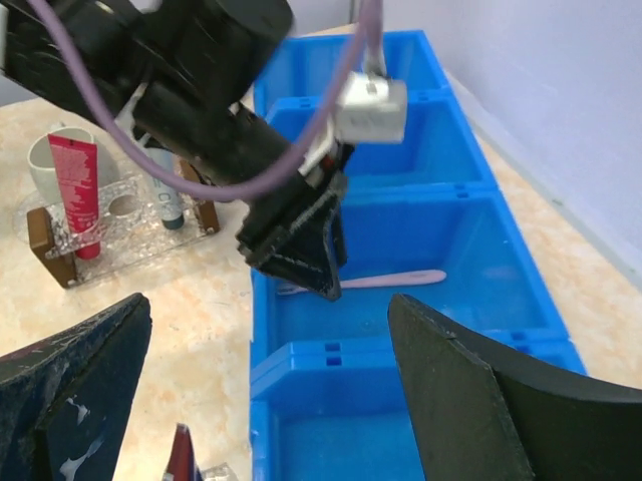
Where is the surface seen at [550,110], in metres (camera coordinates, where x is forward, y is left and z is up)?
(0.569, -0.286, 0.163)

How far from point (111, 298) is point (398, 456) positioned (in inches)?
13.06

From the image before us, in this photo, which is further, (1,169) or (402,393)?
(1,169)

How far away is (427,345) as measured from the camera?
0.115 metres

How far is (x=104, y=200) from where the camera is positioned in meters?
0.457

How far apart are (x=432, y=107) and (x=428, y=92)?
0.059 feet

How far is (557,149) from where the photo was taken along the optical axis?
1.895ft

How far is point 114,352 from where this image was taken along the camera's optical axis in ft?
0.362

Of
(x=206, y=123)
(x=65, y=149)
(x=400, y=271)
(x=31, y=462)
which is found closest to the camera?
(x=31, y=462)

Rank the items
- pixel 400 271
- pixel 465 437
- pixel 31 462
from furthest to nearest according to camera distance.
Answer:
pixel 400 271 → pixel 465 437 → pixel 31 462

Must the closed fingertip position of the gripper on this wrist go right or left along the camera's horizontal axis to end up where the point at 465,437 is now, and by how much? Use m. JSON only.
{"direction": "right", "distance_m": 0.048}

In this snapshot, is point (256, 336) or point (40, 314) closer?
point (256, 336)

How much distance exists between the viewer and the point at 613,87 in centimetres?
48.9

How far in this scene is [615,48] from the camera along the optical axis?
475 mm

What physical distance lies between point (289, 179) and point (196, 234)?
0.258 metres

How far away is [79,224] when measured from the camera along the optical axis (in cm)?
43.1

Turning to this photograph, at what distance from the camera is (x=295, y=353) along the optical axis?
0.312 meters

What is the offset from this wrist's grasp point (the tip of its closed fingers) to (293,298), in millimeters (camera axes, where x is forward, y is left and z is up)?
(317, 13, -40)

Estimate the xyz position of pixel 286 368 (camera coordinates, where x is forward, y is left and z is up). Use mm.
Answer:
(310, 26, -92)

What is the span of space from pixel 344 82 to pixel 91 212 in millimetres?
313

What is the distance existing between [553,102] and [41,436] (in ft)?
2.058

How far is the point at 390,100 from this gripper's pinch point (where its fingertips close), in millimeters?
158

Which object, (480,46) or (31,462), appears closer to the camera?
(31,462)

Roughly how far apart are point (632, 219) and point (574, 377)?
52.4 centimetres

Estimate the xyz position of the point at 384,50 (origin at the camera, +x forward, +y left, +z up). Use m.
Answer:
(0.620, -0.088, 0.268)

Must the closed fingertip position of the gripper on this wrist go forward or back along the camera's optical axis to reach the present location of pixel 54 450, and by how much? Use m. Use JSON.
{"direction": "back", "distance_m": 0.068}

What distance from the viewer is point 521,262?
36.6cm
